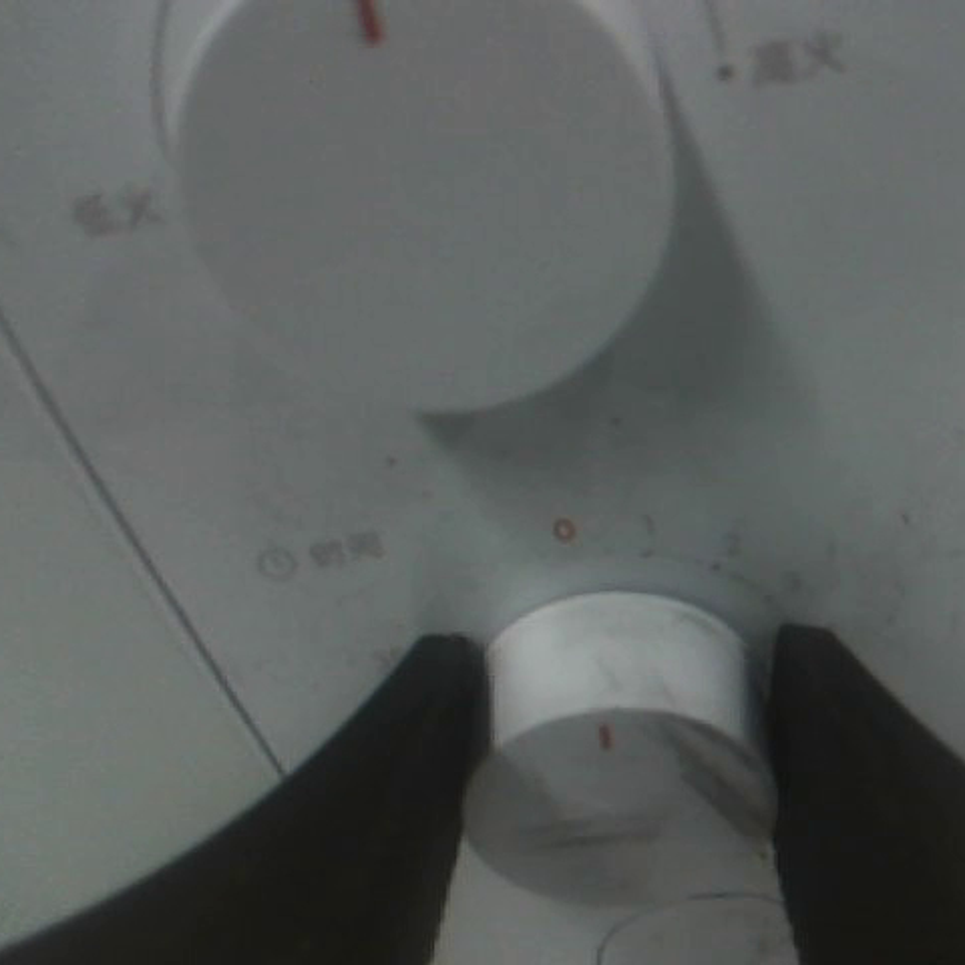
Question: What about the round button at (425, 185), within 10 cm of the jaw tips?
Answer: Yes.

